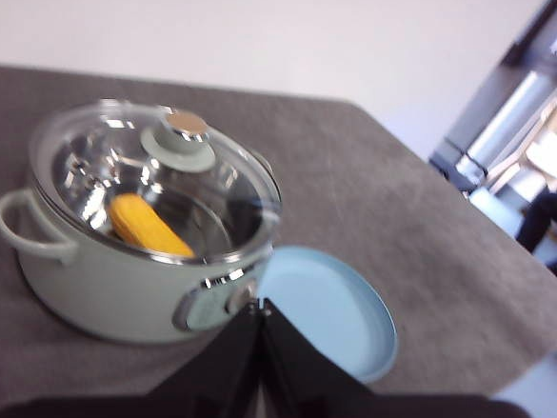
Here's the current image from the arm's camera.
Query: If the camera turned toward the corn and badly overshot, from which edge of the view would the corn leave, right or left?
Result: Right
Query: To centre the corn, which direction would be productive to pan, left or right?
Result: Left
